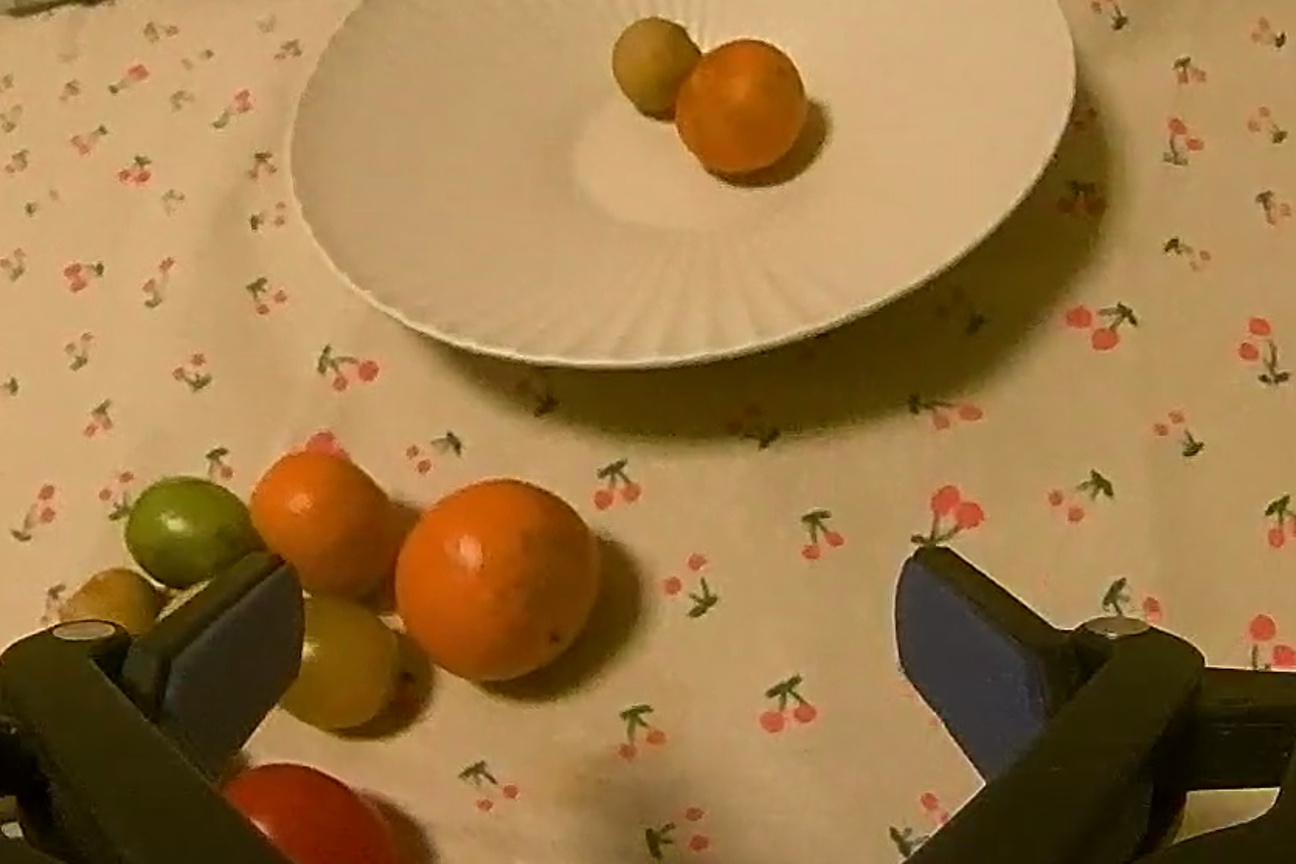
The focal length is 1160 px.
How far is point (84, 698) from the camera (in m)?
0.080
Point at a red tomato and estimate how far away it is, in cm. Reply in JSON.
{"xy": [311, 819], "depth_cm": 19.9}
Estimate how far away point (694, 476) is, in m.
0.264
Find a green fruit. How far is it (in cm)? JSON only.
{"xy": [182, 525], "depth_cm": 25.4}
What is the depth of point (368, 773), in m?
0.230
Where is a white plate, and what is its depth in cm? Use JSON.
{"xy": [475, 176], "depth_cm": 33.0}
